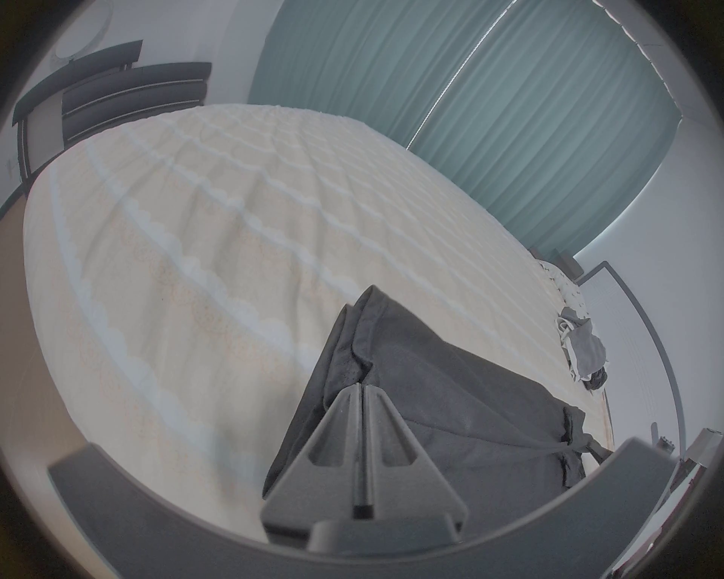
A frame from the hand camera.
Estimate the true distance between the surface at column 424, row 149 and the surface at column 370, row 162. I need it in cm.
112.7 cm
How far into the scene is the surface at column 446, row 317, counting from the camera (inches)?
About 8.8 in.
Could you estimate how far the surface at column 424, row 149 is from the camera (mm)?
It's roughly 1208 mm from the lens.
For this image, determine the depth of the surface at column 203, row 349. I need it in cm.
I'd estimate 9.6 cm.
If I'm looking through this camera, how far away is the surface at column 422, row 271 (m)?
About 0.254 m.
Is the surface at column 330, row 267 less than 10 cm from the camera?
no
